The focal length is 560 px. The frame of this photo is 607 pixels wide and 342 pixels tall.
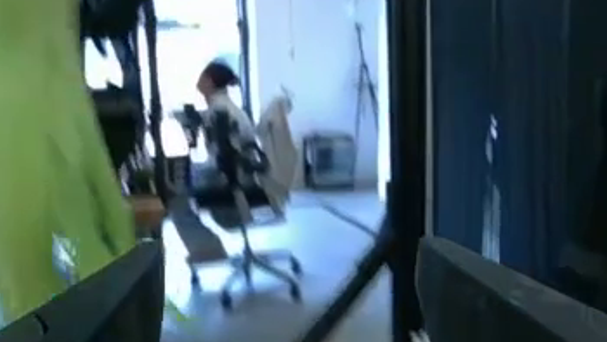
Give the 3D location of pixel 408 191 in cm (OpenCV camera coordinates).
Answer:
(12.0, 2.4, 67.9)

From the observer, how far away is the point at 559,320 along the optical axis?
0.075m

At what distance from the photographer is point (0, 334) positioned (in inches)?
2.55

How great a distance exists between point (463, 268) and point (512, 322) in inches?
0.60

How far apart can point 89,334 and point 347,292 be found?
671mm

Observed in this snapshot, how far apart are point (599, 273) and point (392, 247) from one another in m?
0.218

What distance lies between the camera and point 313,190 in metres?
4.155

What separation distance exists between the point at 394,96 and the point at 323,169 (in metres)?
3.501

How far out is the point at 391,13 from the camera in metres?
0.630

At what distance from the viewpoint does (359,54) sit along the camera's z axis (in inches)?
163.62

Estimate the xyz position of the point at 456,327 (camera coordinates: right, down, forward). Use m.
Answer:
(0.024, 0.025, 0.093)

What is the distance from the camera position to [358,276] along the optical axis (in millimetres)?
719

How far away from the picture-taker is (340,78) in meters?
4.137

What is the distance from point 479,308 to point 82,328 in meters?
0.057

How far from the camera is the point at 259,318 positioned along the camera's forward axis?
2.656 meters

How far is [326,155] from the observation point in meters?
4.154

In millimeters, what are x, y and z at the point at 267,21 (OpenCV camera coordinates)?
(-260, -1047, 3938)
